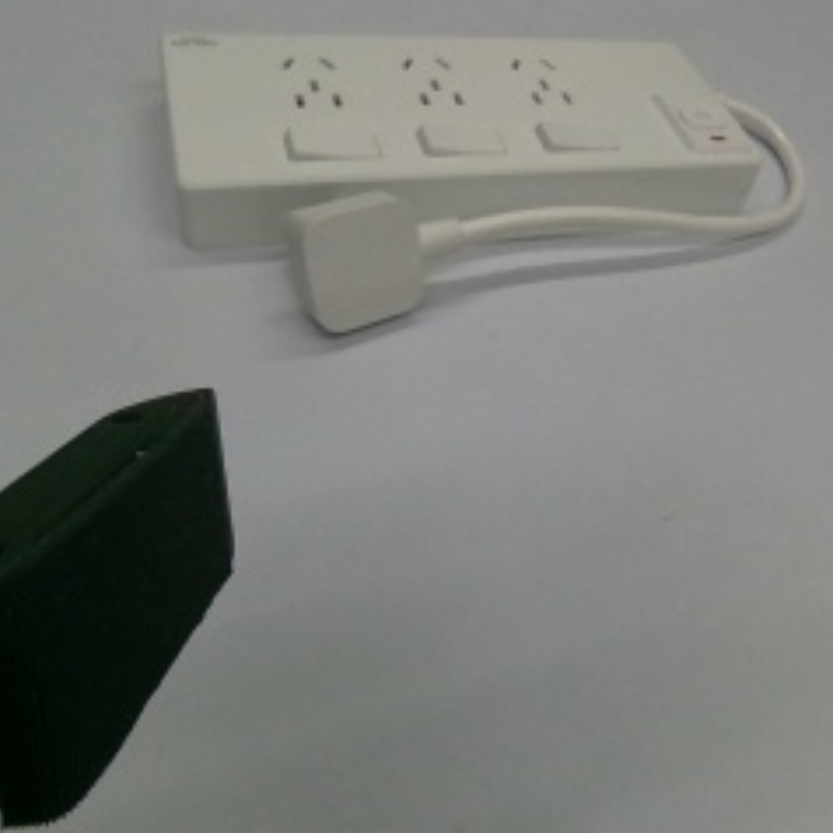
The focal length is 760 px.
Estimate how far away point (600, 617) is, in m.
0.194
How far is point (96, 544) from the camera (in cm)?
7.0
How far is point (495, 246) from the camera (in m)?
0.269
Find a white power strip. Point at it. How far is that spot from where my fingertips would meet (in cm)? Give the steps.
Where the fingertips would meet: pixel (586, 463), depth ≈ 11.4 cm
White power strip: pixel (477, 124), depth ≈ 27.0 cm
Forward = object depth − fingertip depth = 27.0 − 11.4 = 15.6 cm
Right of the fingertips ≈ -2.5 cm
Down from the fingertips ≈ -11.1 cm
Total distance = √(forward² + right² + down²) = √(15.6² + (-2.5)² + (-11.1)²) = 19.3 cm
